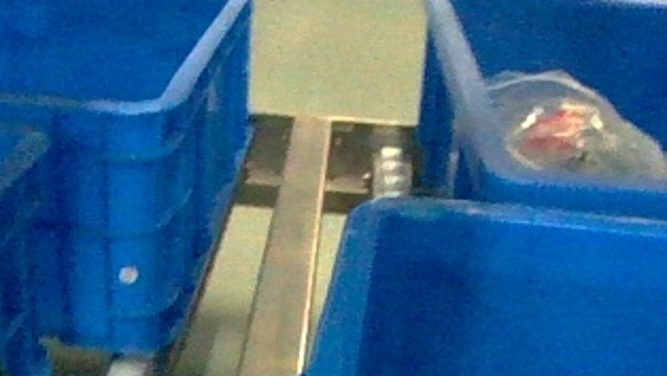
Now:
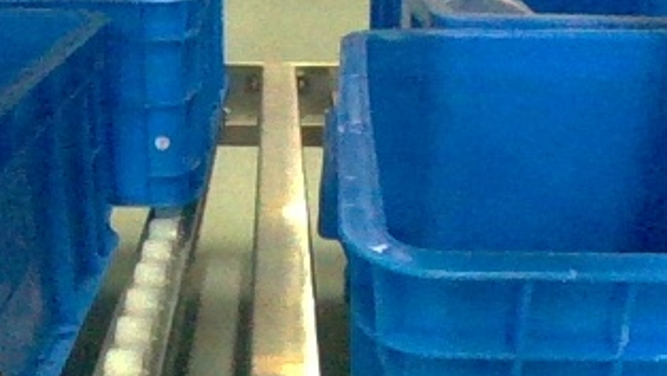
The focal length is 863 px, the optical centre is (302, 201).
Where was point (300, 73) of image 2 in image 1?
[338, 129]
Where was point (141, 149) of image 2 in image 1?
[101, 281]
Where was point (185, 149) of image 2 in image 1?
[159, 282]
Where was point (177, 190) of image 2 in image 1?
[146, 330]
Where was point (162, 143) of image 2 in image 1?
[128, 275]
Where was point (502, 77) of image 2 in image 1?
[567, 278]
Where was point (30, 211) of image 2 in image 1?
out of view
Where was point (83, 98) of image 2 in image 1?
out of view
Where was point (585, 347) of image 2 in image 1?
out of view
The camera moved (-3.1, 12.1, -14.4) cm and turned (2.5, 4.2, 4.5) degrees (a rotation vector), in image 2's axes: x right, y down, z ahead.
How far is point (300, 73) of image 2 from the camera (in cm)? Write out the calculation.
Match in image 1: (338, 129)
Lens distortion: small
Without the rotation = (338, 129) rotated by (-2.5, -4.2, -4.5) degrees = (270, 167)
Disparity in y = 167 - 73 = 94 px
Pixels from centre = 167 - 201 = -34 px
Depth = (focal length * move down - pixels from centre * move ahead) / disparity = (863 * 12.1 - (-34) * (-14.4)) / 94 = (10442.3 - 489.6) / 94 = 9952.7 / 94 = 105.9 cm
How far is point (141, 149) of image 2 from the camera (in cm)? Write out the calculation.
Match in image 1: (101, 281)
Lens distortion: small
Without the rotation = (101, 281) rotated by (-2.5, -4.2, -4.5) degrees = (40, 340)
Disparity in y = 340 - 149 = 191 px
Pixels from centre = 340 - 201 = 139 px
Depth = (focal length * move down - pixels from centre * move ahead) / disparity = (863 * 12.1 - 139 * (-14.4)) / 191 = (10442.3 - (-2001.6)) / 191 = 12443.9 / 191 = 65.2 cm
